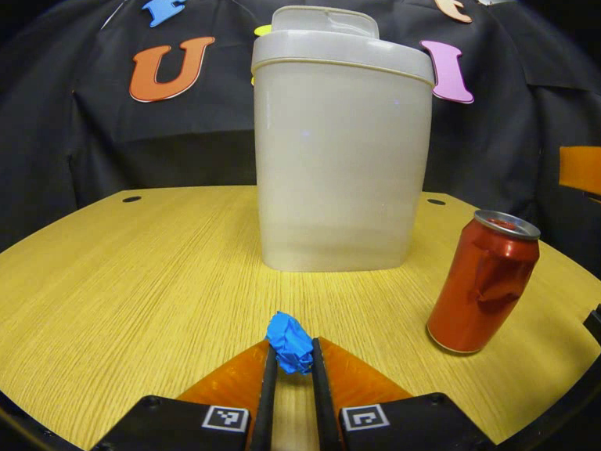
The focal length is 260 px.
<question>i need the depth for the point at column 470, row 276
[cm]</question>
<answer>14 cm</answer>
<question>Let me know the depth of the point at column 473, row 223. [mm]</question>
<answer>145 mm</answer>
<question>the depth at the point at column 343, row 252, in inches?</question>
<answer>11 in</answer>
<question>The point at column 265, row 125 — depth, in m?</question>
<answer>0.22 m</answer>
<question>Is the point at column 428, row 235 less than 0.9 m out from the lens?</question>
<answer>Yes</answer>
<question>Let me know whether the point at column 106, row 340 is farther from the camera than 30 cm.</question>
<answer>No</answer>
